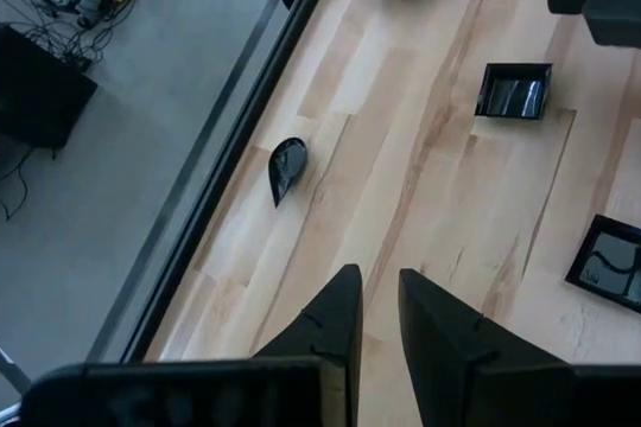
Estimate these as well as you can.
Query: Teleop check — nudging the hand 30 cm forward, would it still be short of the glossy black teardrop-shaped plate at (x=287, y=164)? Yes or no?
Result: yes
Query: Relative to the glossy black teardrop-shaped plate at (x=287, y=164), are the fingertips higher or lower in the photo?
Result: In the photo, the fingertips appear lower than the glossy black teardrop-shaped plate at (x=287, y=164).
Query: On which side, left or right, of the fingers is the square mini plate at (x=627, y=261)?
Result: Hmm, right.
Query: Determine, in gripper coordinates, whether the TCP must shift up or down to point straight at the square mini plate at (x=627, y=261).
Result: In the end effector's frame, pointing straight at the square mini plate at (x=627, y=261) requires the gripper to move down.
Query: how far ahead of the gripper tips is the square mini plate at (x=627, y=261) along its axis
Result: Around 17.0 cm forward.
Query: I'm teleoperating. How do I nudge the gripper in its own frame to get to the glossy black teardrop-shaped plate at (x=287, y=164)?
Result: You'd move 8.2 cm to the left, 4.2 cm down and 35.4 cm forward.
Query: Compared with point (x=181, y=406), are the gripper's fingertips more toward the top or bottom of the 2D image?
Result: The gripper's fingertips are nearer the top of the 2D image than point (x=181, y=406).
